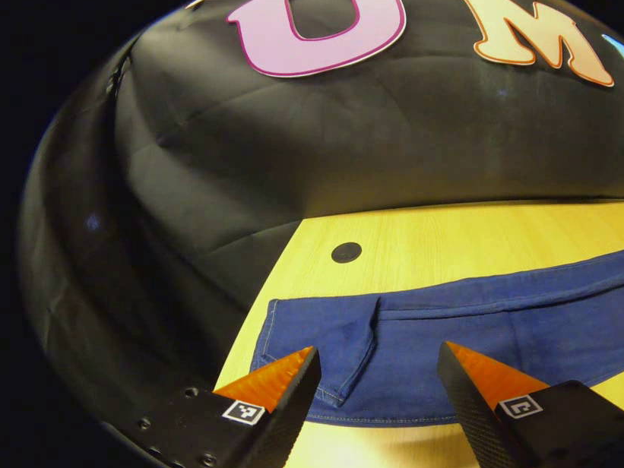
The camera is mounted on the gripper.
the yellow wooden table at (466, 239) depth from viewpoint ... 30.9 cm
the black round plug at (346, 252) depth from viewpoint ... 38.7 cm
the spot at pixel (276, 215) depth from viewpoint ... 52.1 cm
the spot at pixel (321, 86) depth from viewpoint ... 32.0 cm
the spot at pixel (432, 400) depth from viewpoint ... 14.5 cm
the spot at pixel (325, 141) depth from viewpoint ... 38.5 cm
